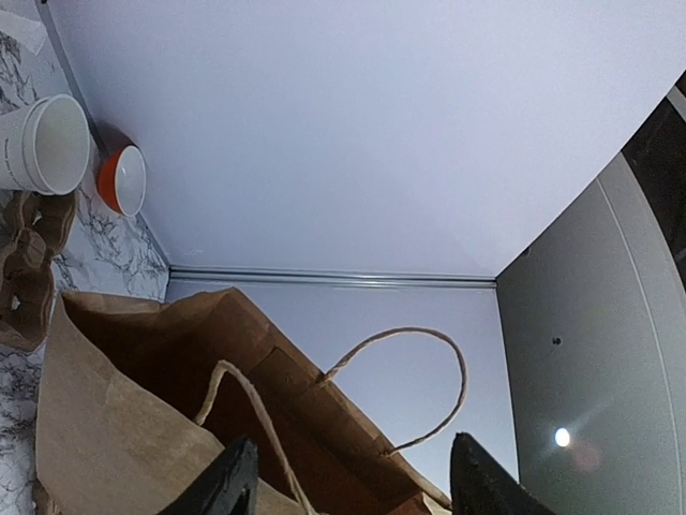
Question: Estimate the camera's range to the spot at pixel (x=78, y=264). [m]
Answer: 0.443 m

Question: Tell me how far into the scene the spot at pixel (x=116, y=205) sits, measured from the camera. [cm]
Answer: 47.9 cm

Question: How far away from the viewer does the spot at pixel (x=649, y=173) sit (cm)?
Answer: 156.0 cm

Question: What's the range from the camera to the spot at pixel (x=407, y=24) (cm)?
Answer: 38.6 cm

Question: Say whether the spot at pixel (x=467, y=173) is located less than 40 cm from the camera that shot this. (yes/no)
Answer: No

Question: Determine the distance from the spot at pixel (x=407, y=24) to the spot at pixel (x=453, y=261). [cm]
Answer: 68.7 cm

